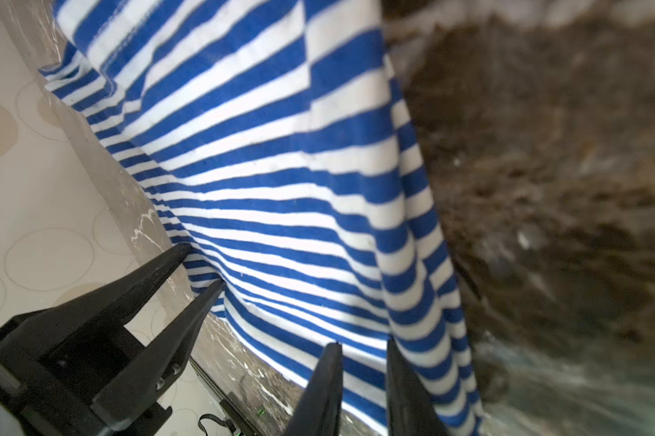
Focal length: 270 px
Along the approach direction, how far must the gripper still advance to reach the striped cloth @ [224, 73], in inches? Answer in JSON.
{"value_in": 0.7}
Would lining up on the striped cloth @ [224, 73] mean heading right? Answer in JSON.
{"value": false}
